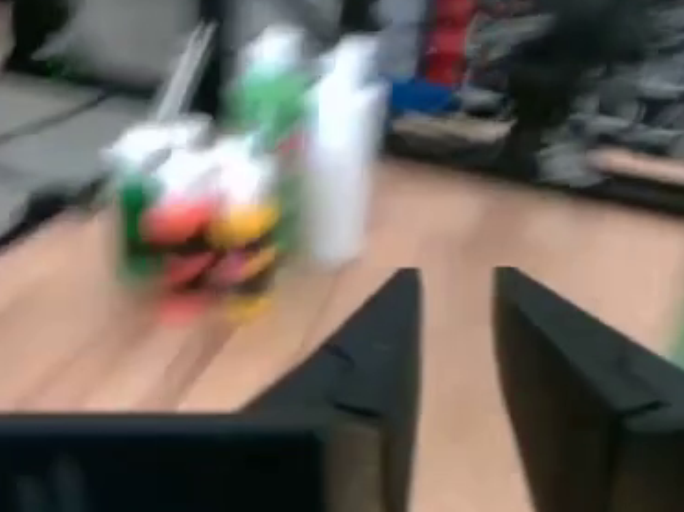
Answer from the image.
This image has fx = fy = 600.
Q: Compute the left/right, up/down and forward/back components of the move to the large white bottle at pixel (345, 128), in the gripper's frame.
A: 4.5 centimetres left, 5.0 centimetres down, 30.5 centimetres forward
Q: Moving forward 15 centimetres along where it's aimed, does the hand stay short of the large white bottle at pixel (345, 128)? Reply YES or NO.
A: YES
